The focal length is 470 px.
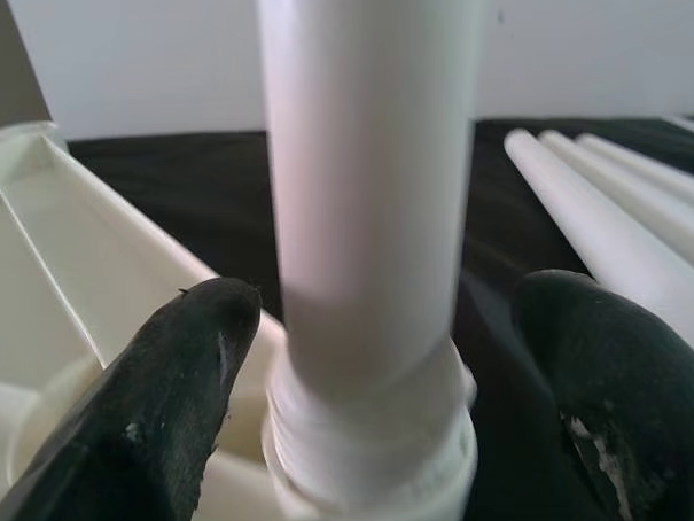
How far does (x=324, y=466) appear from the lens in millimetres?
92

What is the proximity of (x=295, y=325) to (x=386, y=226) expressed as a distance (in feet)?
0.096

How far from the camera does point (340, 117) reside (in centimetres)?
6.6

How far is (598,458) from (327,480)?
5.0 centimetres

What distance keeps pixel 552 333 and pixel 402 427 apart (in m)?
0.033

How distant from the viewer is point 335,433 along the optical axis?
0.294 ft

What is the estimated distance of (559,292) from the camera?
0.280 feet

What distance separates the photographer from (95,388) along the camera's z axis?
0.062m

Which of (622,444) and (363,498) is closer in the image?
(622,444)

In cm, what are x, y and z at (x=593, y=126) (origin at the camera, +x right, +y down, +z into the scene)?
(27.0, -14.7, 50.3)

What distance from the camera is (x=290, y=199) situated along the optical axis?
7.5 centimetres

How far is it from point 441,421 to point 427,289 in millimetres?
29

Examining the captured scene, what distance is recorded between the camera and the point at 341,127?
6.7 centimetres

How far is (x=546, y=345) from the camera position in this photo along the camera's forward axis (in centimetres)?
8.4

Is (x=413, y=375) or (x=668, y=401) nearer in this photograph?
(x=668, y=401)

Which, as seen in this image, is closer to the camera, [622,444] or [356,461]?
[622,444]

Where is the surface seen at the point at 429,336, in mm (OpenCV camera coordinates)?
(15, 14, 87)

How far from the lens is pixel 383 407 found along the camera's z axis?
8.8 centimetres

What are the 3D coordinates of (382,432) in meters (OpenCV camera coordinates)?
(0.007, 0.033, 0.089)

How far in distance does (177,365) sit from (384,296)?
35mm
